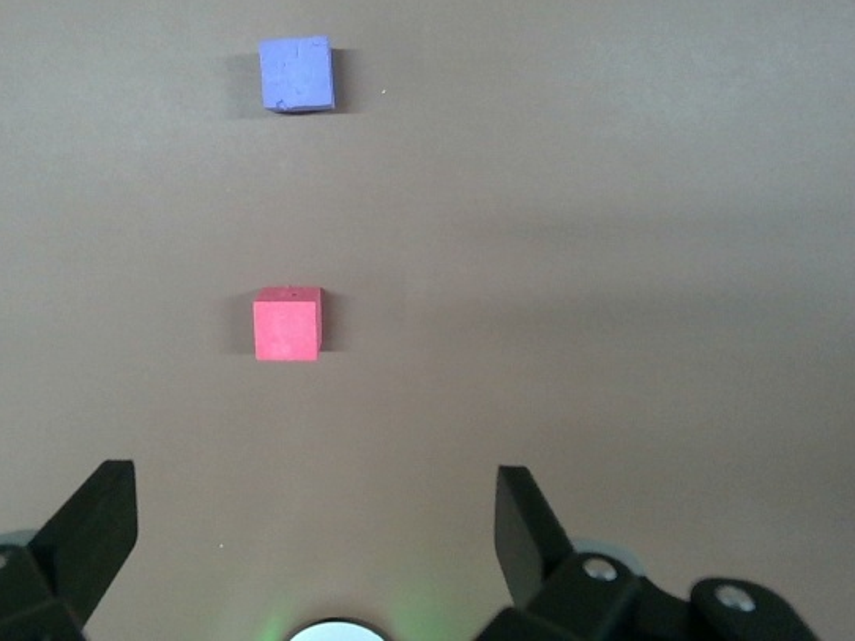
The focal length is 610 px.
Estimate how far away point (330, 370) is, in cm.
65.7
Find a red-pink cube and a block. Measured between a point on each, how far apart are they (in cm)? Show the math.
Red-pink cube: pixel (284, 310), depth ≈ 58.5 cm
Block: pixel (295, 65), depth ≈ 54.2 cm
Difference across the image ≈ 22.0 cm
Depth difference = 58.5 - 54.2 = 4.3 cm
Distance = √(difference across the image² + depth difference²) = √(22.0² + 4.3²) = 22.4 cm
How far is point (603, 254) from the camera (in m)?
0.63
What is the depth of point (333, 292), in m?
0.64
